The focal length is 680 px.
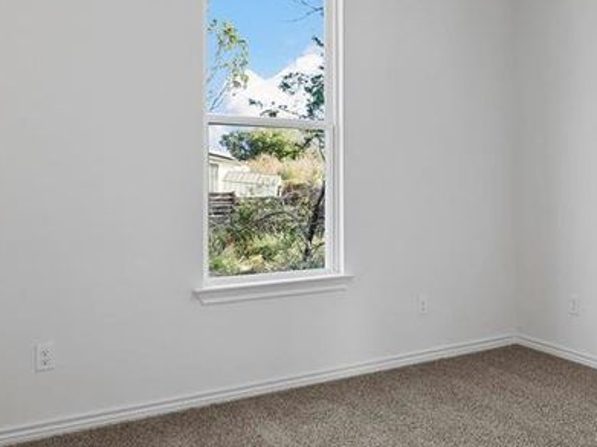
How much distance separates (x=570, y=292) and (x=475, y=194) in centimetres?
84

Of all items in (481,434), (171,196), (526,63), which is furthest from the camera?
(526,63)

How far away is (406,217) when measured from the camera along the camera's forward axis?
157 inches

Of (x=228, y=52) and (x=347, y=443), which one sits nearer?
(x=347, y=443)

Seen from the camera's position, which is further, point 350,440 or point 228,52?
point 228,52

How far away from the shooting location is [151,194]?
3.37 metres

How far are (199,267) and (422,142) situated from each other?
149 cm

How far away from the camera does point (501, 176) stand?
4.29 metres

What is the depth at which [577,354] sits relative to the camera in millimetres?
3853

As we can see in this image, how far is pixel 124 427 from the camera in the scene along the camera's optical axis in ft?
10.8

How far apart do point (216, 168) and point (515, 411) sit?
1.90m

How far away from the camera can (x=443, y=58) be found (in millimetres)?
4053

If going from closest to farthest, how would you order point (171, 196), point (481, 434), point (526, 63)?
point (481, 434) < point (171, 196) < point (526, 63)

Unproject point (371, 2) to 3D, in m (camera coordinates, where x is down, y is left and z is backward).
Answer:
(-1.27, -0.42, -3.82)

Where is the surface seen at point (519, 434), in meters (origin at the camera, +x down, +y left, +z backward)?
(0.90, -0.95, -2.86)

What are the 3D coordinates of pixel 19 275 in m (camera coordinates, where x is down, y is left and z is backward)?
(0.20, 1.12, -3.15)

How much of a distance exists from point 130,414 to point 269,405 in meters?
0.61

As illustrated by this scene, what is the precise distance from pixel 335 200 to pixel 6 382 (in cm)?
172

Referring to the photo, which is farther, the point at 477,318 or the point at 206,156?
the point at 477,318

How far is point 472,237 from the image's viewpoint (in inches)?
166

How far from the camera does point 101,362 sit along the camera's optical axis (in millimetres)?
3326

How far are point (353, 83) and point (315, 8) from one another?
0.47 meters

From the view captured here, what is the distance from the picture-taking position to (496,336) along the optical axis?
4.31m
